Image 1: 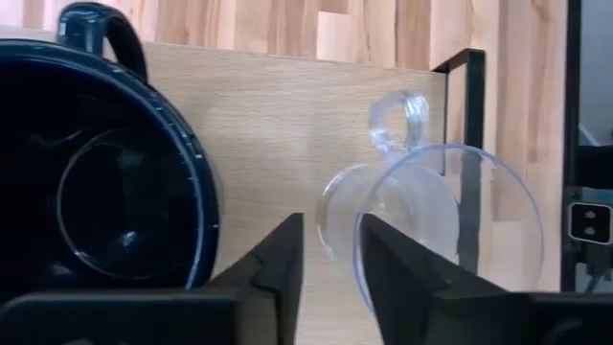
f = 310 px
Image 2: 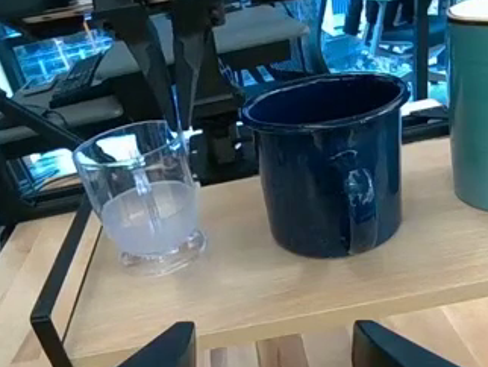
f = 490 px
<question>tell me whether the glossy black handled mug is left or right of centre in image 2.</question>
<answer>Right</answer>
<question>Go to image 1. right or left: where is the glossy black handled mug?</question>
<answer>Left</answer>
